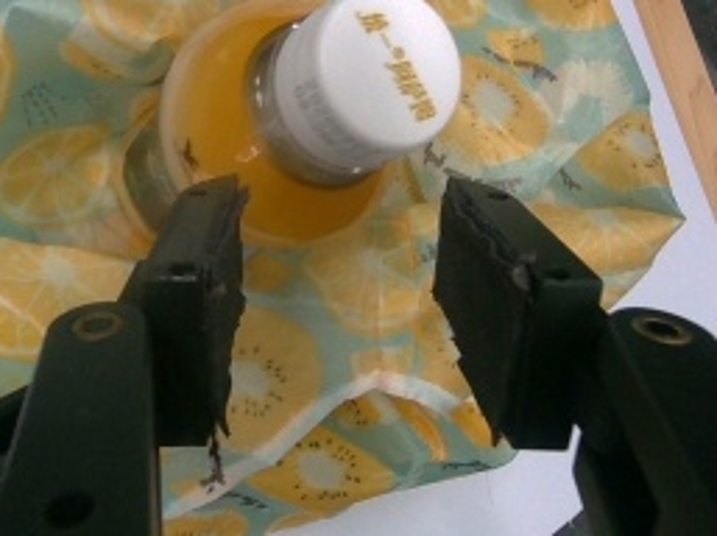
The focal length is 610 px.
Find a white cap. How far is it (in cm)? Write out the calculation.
Position in the image: (366, 65)
Endpoints: (282, 119), (449, 36)
Size in pixels = sqrt((449 - 282)**2 + (119 - 36)**2) = 186 px
Actual size ~ 3.3 cm
Depth = focal length * actual size / size in pixels = 610 * 3.3 / 186 = 10.8 cm
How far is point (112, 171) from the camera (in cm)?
24.3
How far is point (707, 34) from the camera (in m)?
1.335
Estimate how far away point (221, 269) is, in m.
0.082
